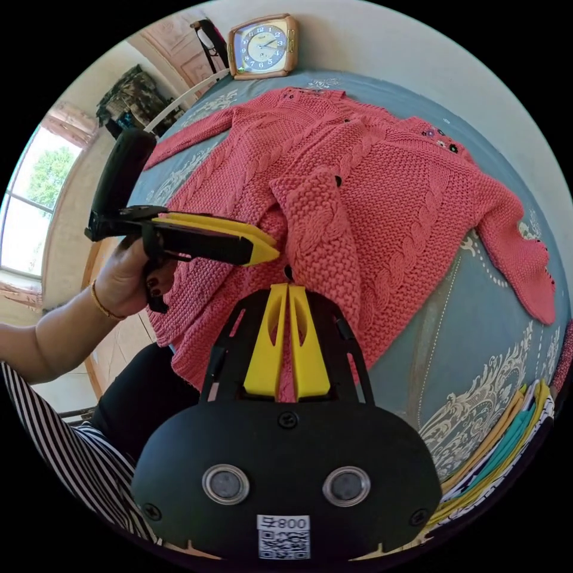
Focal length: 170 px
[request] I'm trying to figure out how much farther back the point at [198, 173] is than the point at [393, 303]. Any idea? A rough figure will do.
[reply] 112mm
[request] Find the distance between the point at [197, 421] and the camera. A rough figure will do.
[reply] 41mm
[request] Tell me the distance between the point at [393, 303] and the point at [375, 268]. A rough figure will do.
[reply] 45mm
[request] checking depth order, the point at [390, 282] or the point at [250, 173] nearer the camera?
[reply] the point at [390, 282]
